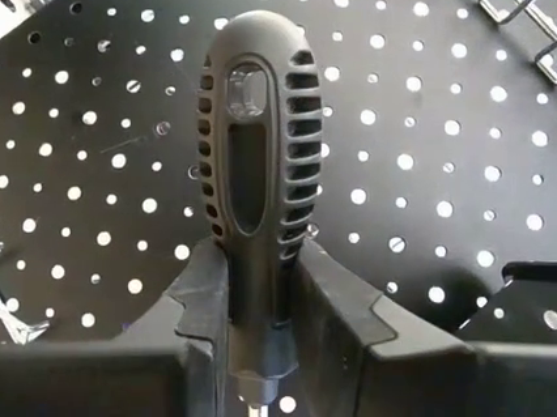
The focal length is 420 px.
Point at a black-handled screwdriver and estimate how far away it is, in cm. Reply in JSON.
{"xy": [259, 111], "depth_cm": 8.5}
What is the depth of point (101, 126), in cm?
19.9
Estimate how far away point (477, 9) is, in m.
0.190
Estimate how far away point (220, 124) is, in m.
0.088
